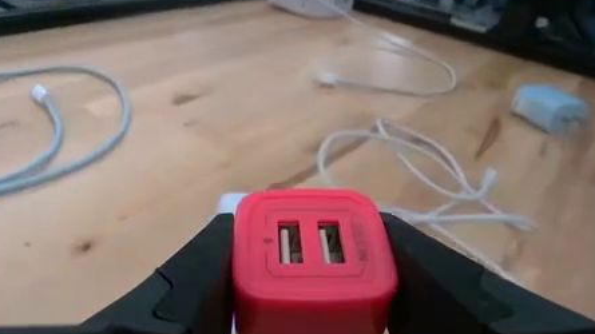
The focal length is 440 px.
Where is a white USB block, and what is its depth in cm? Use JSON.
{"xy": [550, 108], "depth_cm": 37.1}
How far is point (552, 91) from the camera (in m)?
0.394
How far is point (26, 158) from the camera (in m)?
0.265
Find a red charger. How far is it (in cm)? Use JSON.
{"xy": [314, 271], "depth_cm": 8.2}
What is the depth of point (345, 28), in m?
0.596
